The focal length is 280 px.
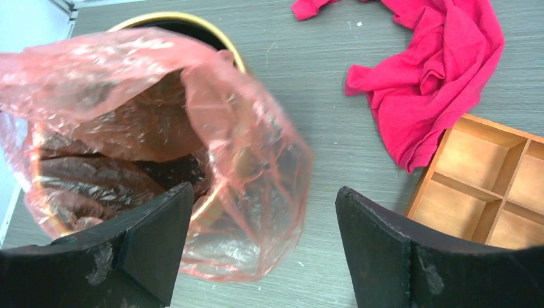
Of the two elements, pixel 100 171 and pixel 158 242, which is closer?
pixel 158 242

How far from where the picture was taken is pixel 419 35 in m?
0.423

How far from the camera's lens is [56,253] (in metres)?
0.055

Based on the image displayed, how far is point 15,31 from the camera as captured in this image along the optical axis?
2.177 feet

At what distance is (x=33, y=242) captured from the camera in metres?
0.575

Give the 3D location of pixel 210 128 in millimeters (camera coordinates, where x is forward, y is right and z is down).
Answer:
(173, -36, -18)

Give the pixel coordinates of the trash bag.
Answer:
(250,179)

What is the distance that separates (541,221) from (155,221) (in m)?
0.460

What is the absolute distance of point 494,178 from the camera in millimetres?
380

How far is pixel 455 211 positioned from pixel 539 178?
11.1cm

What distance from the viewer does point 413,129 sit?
0.408 meters

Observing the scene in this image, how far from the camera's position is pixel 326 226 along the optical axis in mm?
428

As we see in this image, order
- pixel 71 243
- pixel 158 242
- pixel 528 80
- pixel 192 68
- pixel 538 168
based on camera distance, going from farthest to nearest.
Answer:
pixel 528 80 → pixel 538 168 → pixel 192 68 → pixel 158 242 → pixel 71 243

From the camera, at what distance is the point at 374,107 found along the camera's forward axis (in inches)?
17.23

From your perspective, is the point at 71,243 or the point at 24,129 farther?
the point at 24,129

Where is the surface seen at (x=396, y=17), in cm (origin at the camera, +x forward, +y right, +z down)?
(46.6, 21.7, -23.7)

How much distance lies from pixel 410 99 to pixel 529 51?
0.193 m

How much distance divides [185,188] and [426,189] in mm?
376
